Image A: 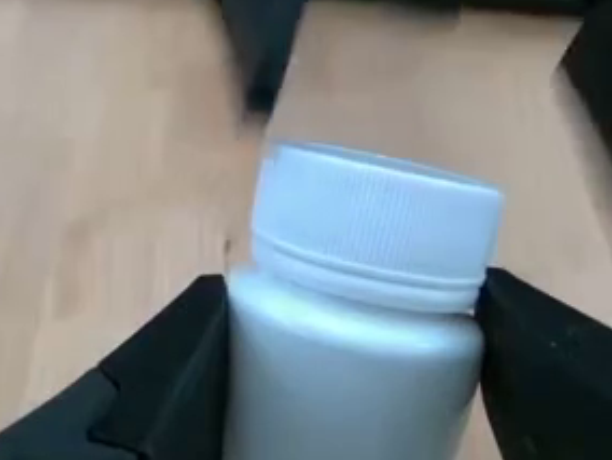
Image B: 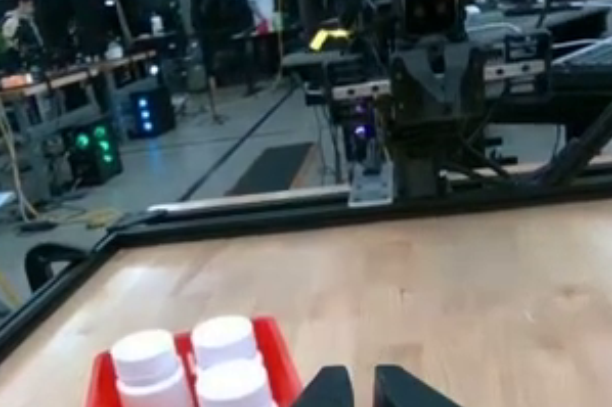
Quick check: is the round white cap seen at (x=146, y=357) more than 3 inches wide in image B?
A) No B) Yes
A
